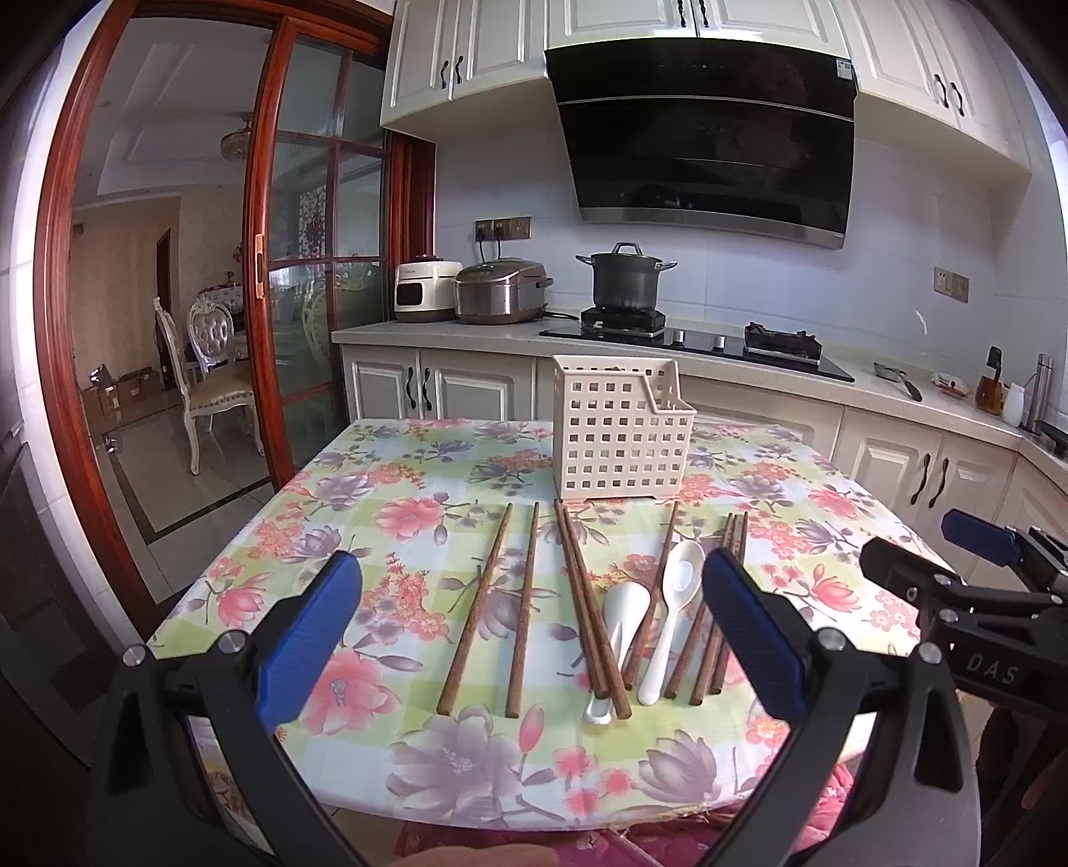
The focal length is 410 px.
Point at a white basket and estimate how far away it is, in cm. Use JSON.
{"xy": [621, 417], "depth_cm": 41.4}
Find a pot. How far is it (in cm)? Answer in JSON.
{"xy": [625, 278], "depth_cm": 104.7}
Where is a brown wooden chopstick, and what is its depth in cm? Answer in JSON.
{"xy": [450, 687], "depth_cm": 22.3}
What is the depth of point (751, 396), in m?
0.802
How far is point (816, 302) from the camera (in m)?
1.100
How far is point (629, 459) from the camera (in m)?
0.435
